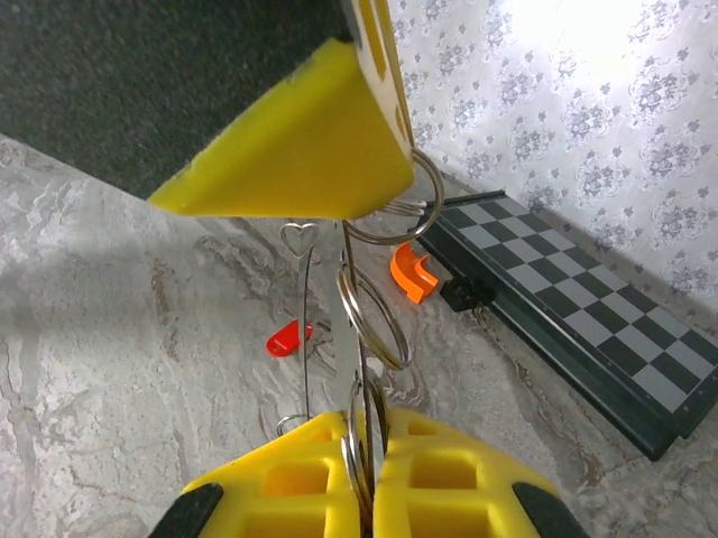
Looking at pixel (185, 43) and the small black block at (466, 294), what sits nearer the lens is pixel (185, 43).
Looking at pixel (343, 424) and pixel (605, 445), what sits nearer the lens is pixel (343, 424).
Looking at pixel (103, 373) and pixel (633, 463), what sits nearer the lens is pixel (103, 373).
Looking at pixel (467, 484) and pixel (25, 479), what sits nearer the lens is pixel (467, 484).
